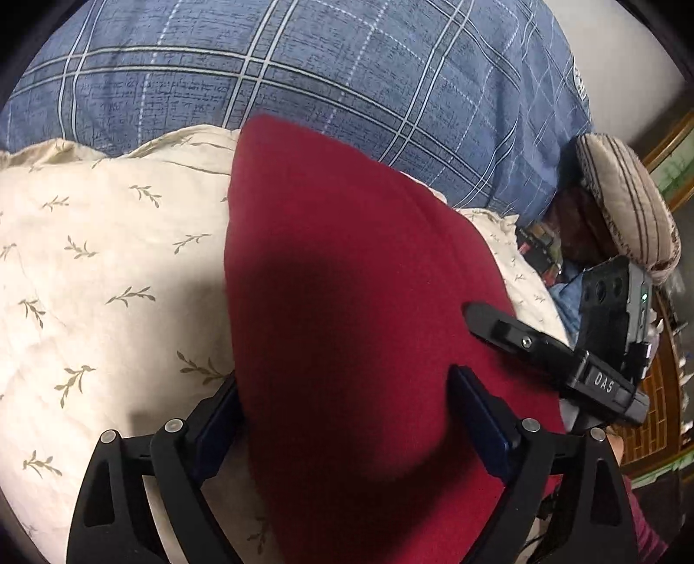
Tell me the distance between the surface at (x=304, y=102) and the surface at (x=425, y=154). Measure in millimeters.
approx. 124 millimeters
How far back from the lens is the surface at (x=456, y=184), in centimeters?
approx. 26.1 centimeters
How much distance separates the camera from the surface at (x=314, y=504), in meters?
approx. 0.078 meters
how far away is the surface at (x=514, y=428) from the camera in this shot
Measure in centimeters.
approx. 6.8 centimeters
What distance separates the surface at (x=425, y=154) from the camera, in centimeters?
approx. 21.8 centimeters
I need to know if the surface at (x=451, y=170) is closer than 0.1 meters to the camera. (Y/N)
N
